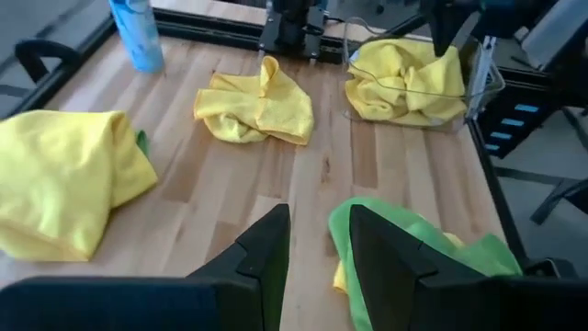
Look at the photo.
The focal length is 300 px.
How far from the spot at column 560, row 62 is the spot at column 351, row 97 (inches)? About 20.0 inches, straight-line.
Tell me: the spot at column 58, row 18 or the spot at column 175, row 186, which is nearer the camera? The spot at column 175, row 186.
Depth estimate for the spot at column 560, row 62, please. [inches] About 25.7 inches from the camera.
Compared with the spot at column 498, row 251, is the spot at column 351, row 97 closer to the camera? No
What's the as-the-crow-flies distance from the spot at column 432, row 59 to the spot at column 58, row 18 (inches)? My estimate is 104.5 inches.
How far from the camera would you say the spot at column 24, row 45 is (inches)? 19.5 inches, roughly.
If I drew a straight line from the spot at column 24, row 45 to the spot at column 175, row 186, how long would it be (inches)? 14.8 inches or so.
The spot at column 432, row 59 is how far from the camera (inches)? Roughly 21.0 inches from the viewpoint.
